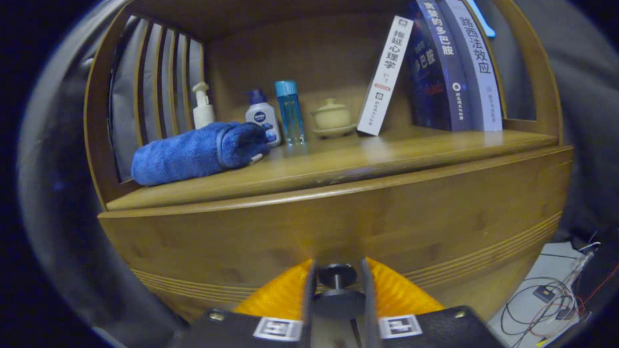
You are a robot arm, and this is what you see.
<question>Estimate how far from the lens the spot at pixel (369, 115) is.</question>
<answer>30.9 centimetres</answer>
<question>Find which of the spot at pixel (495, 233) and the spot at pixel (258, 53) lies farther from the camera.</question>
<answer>The spot at pixel (258, 53)</answer>
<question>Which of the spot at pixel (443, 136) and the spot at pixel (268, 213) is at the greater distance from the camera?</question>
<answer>The spot at pixel (443, 136)</answer>
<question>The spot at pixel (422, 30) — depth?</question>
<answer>23.4 centimetres</answer>
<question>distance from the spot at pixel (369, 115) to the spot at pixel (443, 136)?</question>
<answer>12.5 centimetres</answer>
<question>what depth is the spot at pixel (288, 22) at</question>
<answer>42.0 centimetres</answer>
